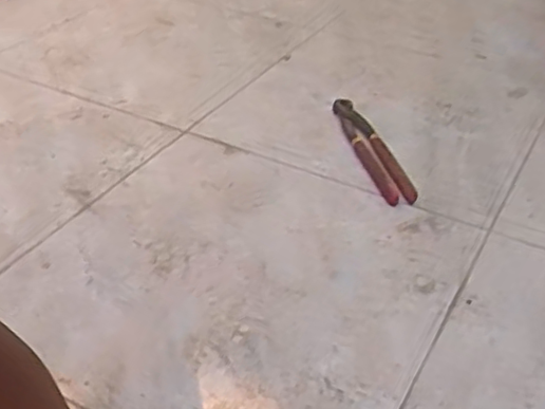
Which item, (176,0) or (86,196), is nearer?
(86,196)

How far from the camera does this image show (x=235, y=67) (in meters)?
1.092

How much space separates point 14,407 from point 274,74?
35.44 inches

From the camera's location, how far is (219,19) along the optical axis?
4.066 ft

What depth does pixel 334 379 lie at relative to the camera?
572 millimetres

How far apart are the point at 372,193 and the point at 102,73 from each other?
49.1cm

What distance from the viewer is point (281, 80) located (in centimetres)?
105.4

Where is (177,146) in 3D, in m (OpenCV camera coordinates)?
(-0.122, -0.075, 0.873)

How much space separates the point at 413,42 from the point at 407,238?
507mm

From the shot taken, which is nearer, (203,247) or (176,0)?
(203,247)

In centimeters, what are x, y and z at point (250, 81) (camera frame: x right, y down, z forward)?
(-3.3, -18.9, 104.4)

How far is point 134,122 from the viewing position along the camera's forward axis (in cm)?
91.7

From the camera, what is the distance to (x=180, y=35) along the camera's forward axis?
3.992 feet

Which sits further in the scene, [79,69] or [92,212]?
[79,69]

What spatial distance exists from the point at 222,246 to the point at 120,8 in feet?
2.506

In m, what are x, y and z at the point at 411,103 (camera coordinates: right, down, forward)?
(0.200, -0.146, 0.985)

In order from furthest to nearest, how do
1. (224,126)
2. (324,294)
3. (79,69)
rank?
(79,69)
(224,126)
(324,294)

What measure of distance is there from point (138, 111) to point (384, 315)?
1.567 feet

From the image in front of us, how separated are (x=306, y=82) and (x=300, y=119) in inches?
4.66

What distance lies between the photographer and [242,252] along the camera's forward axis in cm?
70.6

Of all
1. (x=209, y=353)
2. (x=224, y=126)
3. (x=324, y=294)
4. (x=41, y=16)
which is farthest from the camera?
(x=41, y=16)

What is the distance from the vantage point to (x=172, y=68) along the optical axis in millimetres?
1085

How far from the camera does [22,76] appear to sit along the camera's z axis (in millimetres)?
1062
